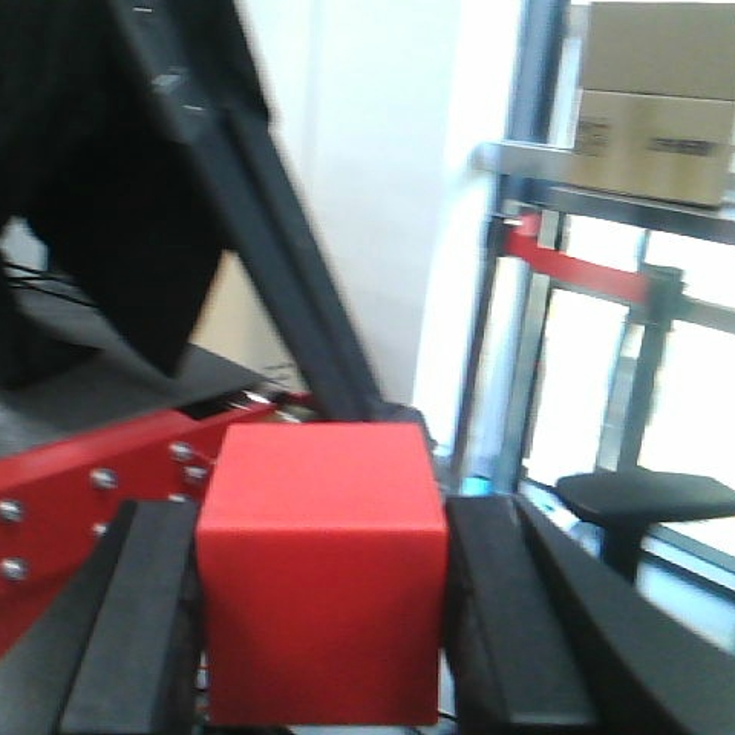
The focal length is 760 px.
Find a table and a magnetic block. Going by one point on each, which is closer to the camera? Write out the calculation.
Table: at (52, 506), depth ≈ 59.4 cm
Magnetic block: at (323, 573), depth ≈ 9.4 cm
Compare the depths: 9.4 < 59.4
Closer: magnetic block
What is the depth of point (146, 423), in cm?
69.3
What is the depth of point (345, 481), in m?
0.103
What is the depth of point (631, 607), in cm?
8.2
